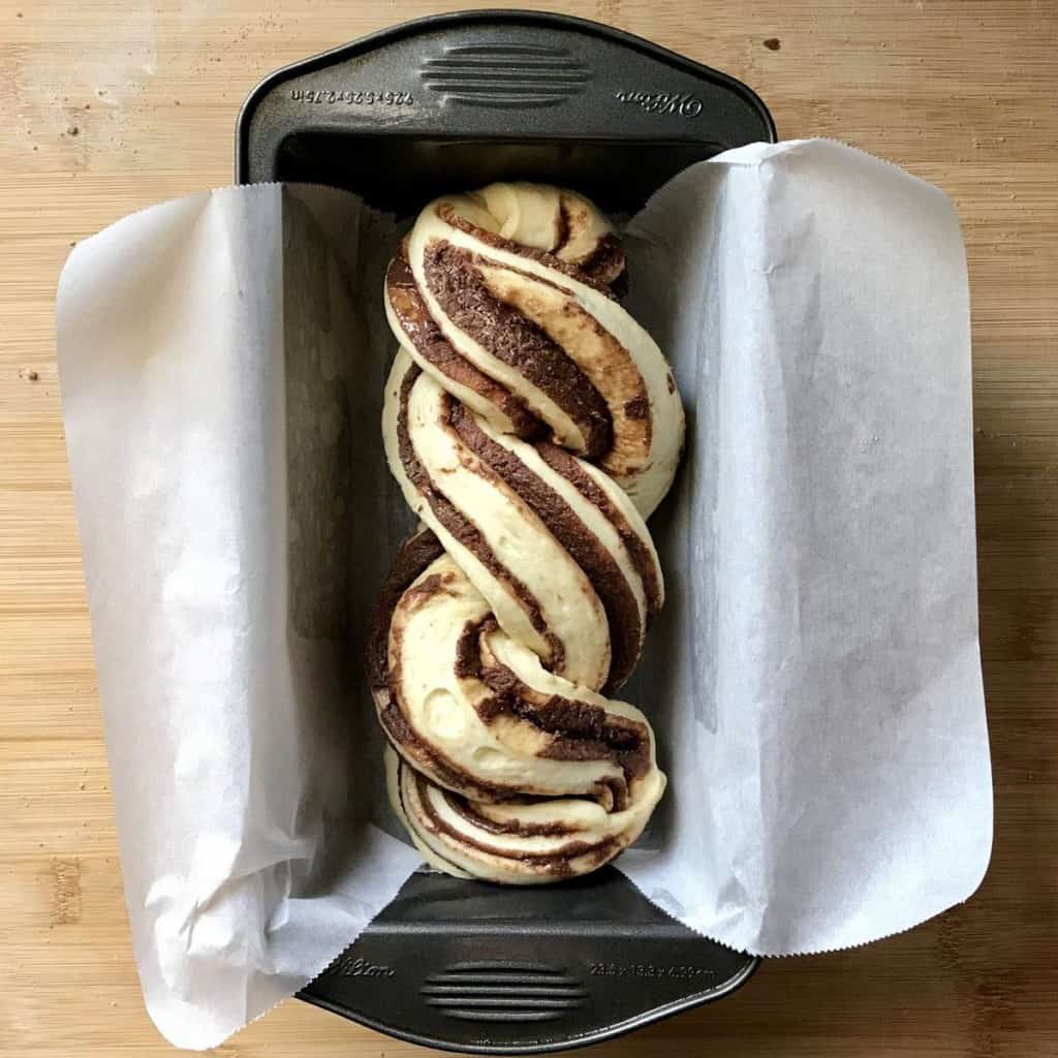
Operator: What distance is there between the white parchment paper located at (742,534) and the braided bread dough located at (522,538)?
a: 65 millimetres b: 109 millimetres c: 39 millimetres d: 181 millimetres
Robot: a
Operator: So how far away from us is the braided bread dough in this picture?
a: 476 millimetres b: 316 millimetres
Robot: a
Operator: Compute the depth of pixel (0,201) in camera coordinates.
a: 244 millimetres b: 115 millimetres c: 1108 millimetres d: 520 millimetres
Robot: d
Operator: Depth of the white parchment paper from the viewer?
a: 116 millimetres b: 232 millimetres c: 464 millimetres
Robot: c
